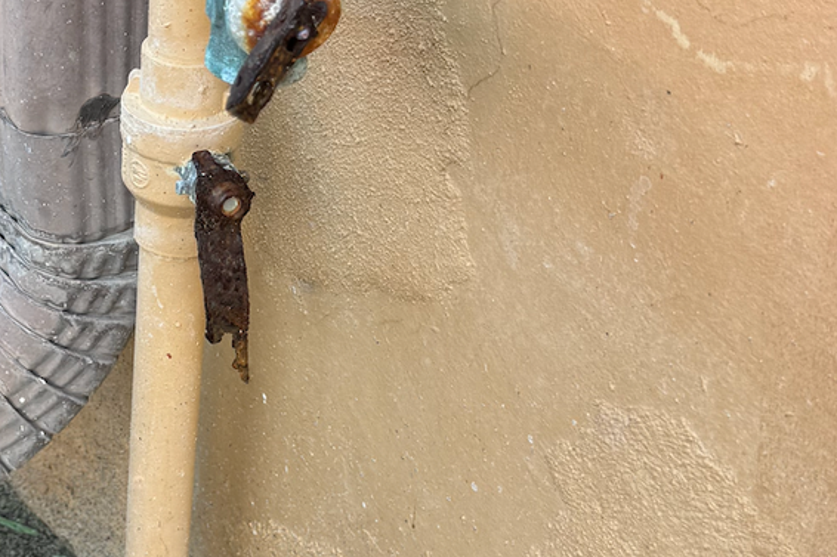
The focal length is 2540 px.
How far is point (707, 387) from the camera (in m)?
0.780
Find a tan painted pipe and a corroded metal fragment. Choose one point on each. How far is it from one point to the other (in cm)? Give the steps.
Tan painted pipe: pixel (178, 81), depth ≈ 85.8 cm
Corroded metal fragment: pixel (222, 250), depth ≈ 83.5 cm
Difference in the image plane ≈ 5.9 cm
Depth difference = 85.8 - 83.5 = 2.3 cm
Straight-line distance = √(difference in the image plane² + depth difference²) = √(5.9² + 2.3²) = 6.3 cm
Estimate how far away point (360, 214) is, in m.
0.929
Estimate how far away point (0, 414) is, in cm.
102.4
